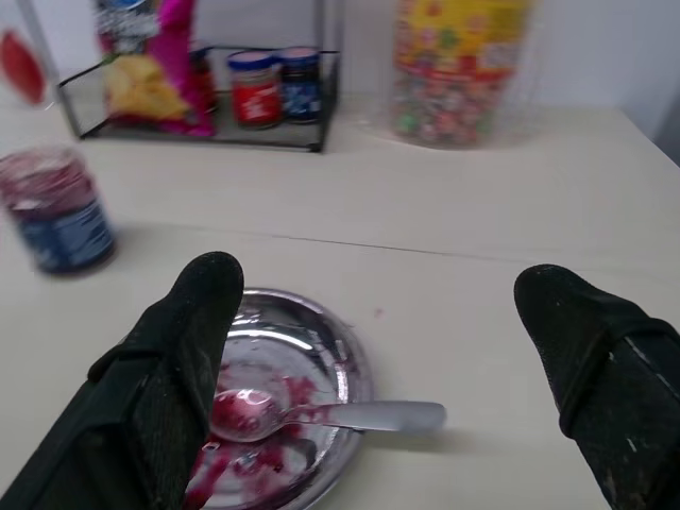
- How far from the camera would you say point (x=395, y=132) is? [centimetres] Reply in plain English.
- Relative to the camera, point (x=395, y=132) sits at a depth of 52.2 cm.
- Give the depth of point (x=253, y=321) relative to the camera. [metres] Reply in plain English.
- Point (x=253, y=321) has a depth from the camera of 0.256 m.
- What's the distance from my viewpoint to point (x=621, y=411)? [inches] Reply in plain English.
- Point (x=621, y=411) is at a depth of 2.6 in.
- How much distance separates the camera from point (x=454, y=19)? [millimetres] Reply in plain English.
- The estimated depth of point (x=454, y=19) from the camera is 410 mm.
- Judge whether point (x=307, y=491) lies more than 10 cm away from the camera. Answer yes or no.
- Yes.
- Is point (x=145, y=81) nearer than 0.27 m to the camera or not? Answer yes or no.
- No.
